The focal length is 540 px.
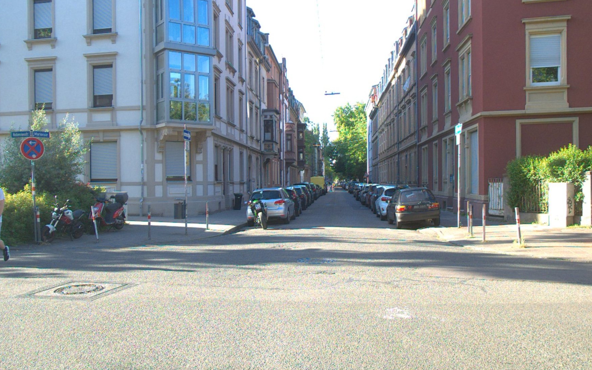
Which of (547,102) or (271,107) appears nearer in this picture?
(547,102)

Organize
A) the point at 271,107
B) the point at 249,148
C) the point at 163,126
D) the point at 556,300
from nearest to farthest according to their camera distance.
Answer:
the point at 556,300 < the point at 163,126 < the point at 249,148 < the point at 271,107

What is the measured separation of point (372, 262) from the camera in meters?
10.8

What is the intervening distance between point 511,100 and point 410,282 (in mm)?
15029

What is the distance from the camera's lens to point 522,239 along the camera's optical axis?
13.5m

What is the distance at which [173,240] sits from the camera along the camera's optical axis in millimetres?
16870

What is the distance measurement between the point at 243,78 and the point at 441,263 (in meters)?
28.5

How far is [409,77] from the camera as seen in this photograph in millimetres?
43527

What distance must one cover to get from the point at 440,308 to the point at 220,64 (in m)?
24.8

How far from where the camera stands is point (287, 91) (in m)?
68.2

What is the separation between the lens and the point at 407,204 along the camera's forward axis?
62.9ft

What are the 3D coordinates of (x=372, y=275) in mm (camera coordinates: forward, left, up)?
(9070, -1263, -1434)

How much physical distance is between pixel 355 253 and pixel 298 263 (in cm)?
205

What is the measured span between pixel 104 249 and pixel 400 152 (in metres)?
37.6

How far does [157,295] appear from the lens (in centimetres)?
768

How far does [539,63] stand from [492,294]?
53.2ft

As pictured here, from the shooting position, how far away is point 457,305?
6825 millimetres

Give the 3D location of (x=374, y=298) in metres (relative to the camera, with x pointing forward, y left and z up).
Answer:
(7.26, -1.04, -1.44)

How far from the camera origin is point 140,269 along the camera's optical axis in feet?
33.6

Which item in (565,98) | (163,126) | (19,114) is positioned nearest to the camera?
(565,98)

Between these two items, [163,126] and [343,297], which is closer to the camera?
[343,297]

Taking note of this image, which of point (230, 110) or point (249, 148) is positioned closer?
point (230, 110)

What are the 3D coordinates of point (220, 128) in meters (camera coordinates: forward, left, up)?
(29.39, 4.07, 2.89)
